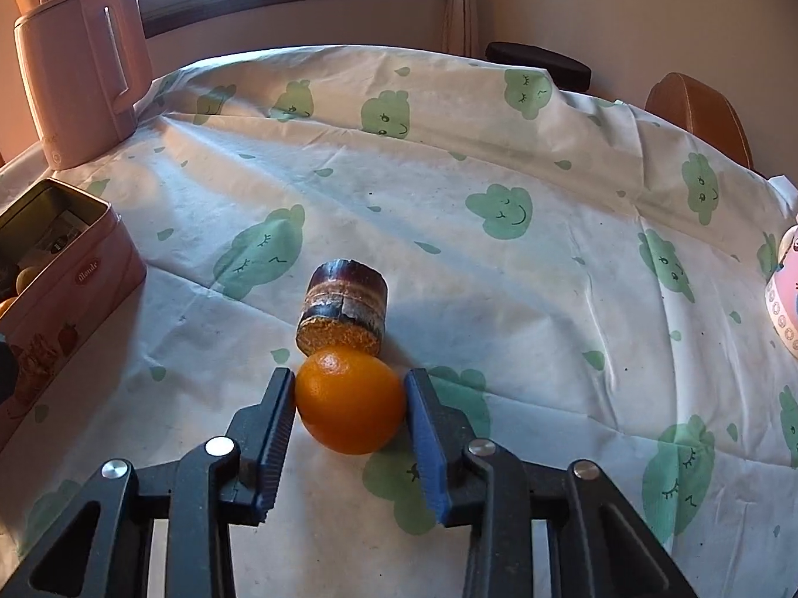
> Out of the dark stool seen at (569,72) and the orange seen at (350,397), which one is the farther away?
dark stool
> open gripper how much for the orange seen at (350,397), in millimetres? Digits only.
37
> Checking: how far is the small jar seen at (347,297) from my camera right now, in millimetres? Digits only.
129
